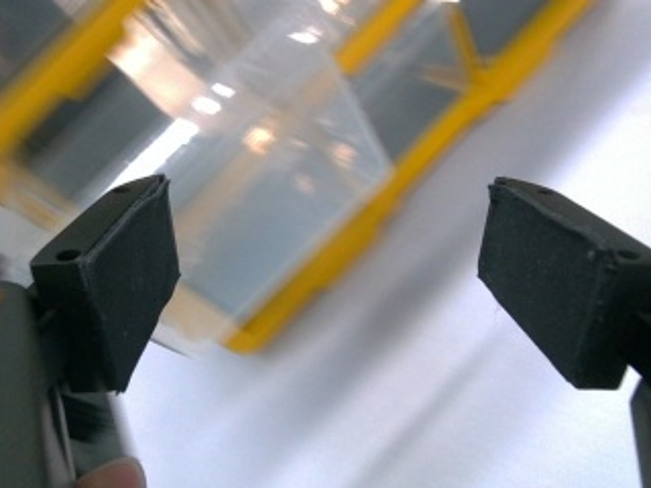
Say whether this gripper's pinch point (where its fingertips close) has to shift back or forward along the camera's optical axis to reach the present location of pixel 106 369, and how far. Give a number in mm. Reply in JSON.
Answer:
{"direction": "back", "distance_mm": 31}

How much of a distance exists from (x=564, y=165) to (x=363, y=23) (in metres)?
0.151

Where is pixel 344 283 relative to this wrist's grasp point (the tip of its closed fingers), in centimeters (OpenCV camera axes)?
(1.4, 3.3, 20.5)

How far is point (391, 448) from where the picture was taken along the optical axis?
235 millimetres

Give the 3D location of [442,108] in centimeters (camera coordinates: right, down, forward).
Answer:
(8.2, -9.6, 31.7)

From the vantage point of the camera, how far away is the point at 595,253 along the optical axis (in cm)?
7.7

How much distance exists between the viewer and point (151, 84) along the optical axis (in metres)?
0.204

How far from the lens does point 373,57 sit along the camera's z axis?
0.856 feet

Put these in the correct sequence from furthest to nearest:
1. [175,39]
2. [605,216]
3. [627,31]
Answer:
[627,31] > [605,216] > [175,39]

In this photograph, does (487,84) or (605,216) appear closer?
(605,216)

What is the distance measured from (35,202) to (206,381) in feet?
0.603

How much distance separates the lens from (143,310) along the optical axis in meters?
0.090

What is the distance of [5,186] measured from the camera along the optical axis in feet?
0.597

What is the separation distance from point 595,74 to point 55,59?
1.065 ft

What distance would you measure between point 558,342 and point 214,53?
0.646 feet

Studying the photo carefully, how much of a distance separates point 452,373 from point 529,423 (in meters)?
0.044

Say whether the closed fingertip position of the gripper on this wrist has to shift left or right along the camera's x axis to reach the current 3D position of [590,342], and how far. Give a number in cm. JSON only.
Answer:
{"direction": "right", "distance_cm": 4.7}

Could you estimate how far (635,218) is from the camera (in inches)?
9.43

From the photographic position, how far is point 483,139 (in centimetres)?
32.6

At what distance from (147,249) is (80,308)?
2.3 centimetres

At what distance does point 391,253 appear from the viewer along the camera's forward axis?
12.16 inches

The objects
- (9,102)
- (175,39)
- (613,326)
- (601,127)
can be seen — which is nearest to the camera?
(613,326)

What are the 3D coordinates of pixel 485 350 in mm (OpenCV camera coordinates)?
(85, 57, 241)

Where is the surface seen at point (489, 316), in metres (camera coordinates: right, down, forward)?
(0.091, 0.040, 0.250)

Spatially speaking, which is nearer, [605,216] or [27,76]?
[27,76]

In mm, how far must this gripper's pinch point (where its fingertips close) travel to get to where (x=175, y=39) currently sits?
148
